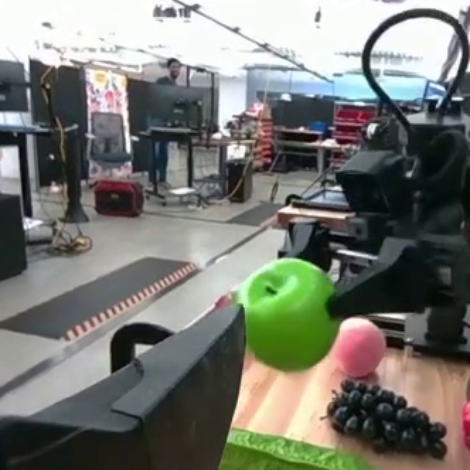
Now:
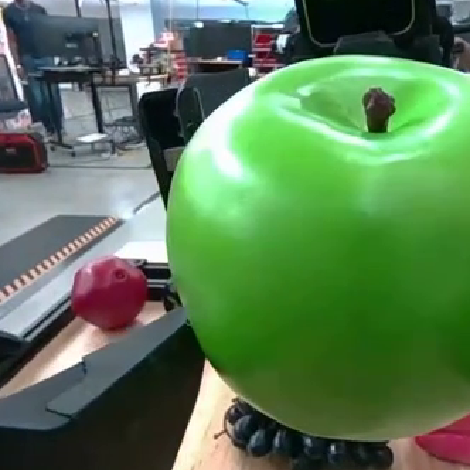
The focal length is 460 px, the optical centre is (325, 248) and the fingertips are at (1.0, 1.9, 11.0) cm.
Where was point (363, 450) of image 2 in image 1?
[424, 439]
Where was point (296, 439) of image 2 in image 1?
[379, 425]
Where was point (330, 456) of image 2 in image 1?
[402, 439]
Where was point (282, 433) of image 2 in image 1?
[370, 420]
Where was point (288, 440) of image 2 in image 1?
[373, 425]
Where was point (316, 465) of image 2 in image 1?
[391, 444]
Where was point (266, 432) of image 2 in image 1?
[358, 418]
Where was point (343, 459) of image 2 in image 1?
[411, 443]
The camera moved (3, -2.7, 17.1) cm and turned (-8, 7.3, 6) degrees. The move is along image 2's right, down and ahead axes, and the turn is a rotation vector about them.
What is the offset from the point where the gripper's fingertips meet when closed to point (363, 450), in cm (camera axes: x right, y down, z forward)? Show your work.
In image 1: (424, 439)
Lens distortion: small
With the camera's turn undone = (424, 439) rotated by (8, -7.3, -6) degrees = (376, 357)
Shift in y = 357 - 450 = -93 px
Pixels from centre = 357 - 248 = 109 px
Depth = (focal length * move down - pixels from centre * move ahead) / shift = (460 * (-2.7) - 109 * 17.1) / (-93) = (-1242 - 1863.9) / (-93) = -3105.9 / (-93) = 33.4 cm
Right of the camera = (x - centre x) * depth / focal length = (363 - 325) * 33.4 / 460 = 2.8 cm
Down from the camera = (y - centre y) * depth / focal length = (450 - 248) * 33.4 / 460 = 14.7 cm
Offset = (right, down, depth) - fingertips = (2.8, 14.7, 33.4) - (1.0, 1.9, 11.0) = (1.8, 12.8, 22.4) cm
Would the fingertips close on that exact spot? no
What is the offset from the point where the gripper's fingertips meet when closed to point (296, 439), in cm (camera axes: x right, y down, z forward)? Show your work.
In image 1: (379, 425)
Lens distortion: small
With the camera's turn undone = (379, 425) rotated by (8, -7.3, -6) degrees = (333, 350)
Shift in y = 350 - 439 = -89 px
Pixels from centre = 350 - 248 = 102 px
Depth = (focal length * move down - pixels from centre * move ahead) / shift = (460 * (-2.7) - 102 * 17.1) / (-89) = (-1242 - 1744.2) / (-89) = -2986.2 / (-89) = 33.6 cm
Right of the camera = (x - centre x) * depth / focal length = (296 - 325) * 33.6 / 460 = -2.1 cm
Down from the camera = (y - centre y) * depth / focal length = (439 - 248) * 33.6 / 460 = 14.0 cm
Offset = (right, down, depth) - fingertips = (-2.1, 14.0, 33.6) - (1.0, 1.9, 11.0) = (-3.1, 12.1, 22.6) cm
Would the fingertips close on that exact spot? no
